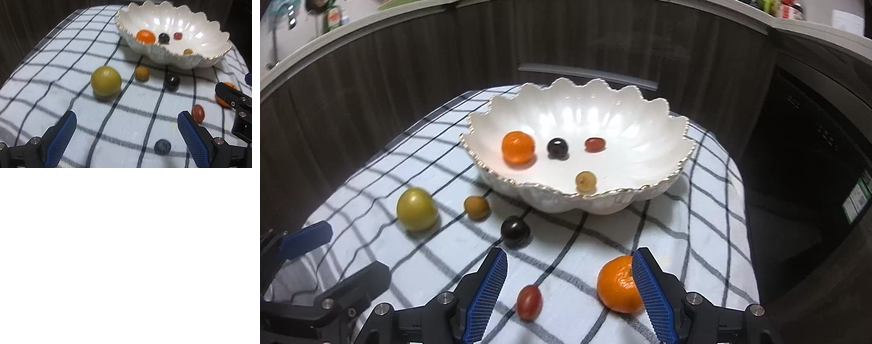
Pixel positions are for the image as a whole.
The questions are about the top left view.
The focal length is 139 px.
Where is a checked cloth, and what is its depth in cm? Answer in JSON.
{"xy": [42, 82], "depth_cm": 23.0}
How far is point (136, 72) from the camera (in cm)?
24.0
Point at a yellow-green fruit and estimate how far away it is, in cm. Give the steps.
Location: (106, 81)
Edges: (100, 66), (111, 97)
Size in pixels = √((111 - 100)² + (97 - 66)²) = 33 px
Physical size ≈ 4.9 cm
Depth = focal length × physical size / size in pixels = 139 × 4.9 / 33 = 20.6 cm
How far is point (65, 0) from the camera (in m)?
0.893
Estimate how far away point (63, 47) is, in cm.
31.0
